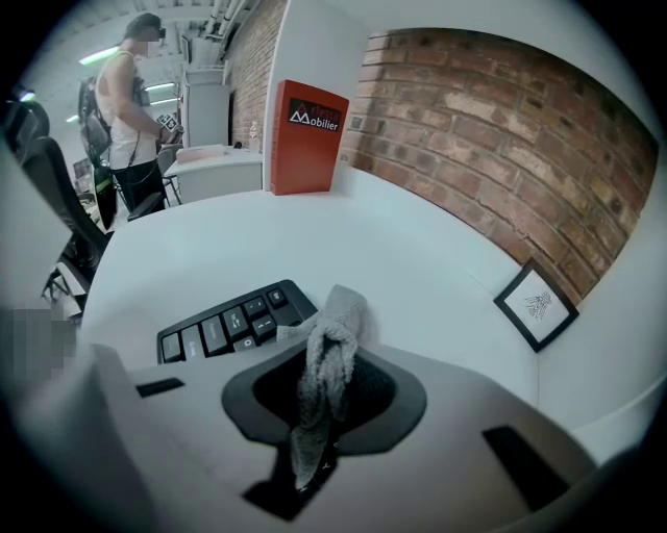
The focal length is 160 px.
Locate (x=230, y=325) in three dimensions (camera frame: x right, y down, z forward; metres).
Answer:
(-0.079, 0.050, 0.109)

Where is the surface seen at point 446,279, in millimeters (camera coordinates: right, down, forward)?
(207, 31, 244)

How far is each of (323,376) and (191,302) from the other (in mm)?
149

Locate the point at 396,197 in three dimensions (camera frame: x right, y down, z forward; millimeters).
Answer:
(160, -157, 349)

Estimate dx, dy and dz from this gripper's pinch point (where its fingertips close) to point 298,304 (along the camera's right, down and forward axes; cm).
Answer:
(-2.1, -1.6, 2.9)

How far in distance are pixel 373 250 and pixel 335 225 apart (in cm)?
8.9

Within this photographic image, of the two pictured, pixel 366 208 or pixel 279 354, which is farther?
pixel 366 208

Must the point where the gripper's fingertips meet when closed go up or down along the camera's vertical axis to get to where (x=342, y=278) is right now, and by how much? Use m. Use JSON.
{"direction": "up", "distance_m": 0.033}

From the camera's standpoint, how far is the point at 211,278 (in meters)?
0.155

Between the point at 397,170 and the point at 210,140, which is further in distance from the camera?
the point at 210,140

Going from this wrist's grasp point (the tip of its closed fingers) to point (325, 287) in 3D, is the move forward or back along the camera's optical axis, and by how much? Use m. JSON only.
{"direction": "forward", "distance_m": 0.074}

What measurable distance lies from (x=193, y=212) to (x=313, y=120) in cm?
32.1

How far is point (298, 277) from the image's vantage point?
18.3 cm

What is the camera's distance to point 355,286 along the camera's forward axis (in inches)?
7.49

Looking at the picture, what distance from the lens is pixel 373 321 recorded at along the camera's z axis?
6.26 inches

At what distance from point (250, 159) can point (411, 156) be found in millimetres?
854

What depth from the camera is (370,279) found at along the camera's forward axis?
0.205 meters

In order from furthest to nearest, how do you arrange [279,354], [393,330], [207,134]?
1. [207,134]
2. [393,330]
3. [279,354]

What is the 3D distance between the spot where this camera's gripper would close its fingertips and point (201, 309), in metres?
0.121

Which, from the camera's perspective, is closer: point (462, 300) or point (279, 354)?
point (279, 354)

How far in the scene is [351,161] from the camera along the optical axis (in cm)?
49.6

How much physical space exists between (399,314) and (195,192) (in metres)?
1.020

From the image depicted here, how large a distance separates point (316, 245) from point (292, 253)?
4.2cm

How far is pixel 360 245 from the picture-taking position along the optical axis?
0.858ft

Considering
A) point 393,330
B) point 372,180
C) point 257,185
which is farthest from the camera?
point 257,185

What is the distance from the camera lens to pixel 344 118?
31.3 centimetres

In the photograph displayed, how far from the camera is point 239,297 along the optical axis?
130mm
